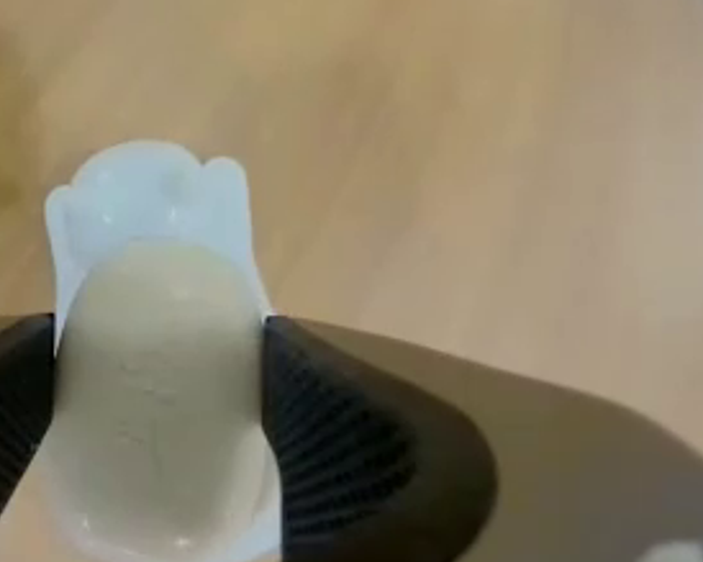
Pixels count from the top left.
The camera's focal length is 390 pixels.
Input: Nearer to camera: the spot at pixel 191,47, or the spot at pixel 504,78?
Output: The spot at pixel 191,47
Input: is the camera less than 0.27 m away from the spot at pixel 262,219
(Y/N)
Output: Y
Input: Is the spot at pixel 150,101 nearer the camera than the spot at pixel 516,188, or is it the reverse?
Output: The spot at pixel 150,101
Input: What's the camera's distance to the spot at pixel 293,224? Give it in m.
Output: 0.194 m
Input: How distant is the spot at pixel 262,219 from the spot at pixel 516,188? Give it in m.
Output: 0.156 m
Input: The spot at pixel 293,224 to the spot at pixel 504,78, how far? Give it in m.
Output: 0.170 m
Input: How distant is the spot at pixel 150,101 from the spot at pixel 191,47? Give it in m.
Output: 0.038 m
